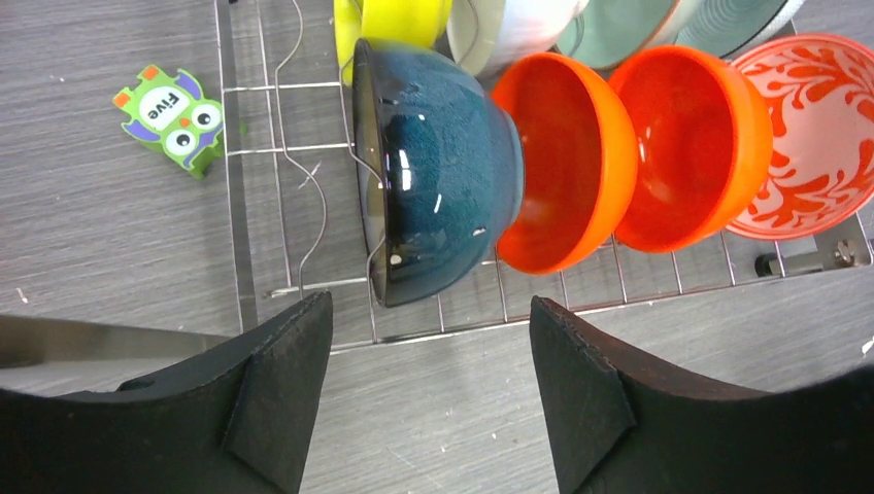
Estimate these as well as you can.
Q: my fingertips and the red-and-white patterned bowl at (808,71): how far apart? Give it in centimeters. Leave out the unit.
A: 26.9
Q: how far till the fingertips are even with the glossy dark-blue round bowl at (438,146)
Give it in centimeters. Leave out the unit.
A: 5.1
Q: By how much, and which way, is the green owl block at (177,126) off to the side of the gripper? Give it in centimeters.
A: left by 16.2
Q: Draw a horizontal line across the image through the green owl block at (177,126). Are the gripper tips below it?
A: yes
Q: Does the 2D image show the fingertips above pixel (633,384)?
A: yes
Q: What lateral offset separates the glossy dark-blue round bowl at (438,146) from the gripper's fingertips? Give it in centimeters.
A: right by 0.3
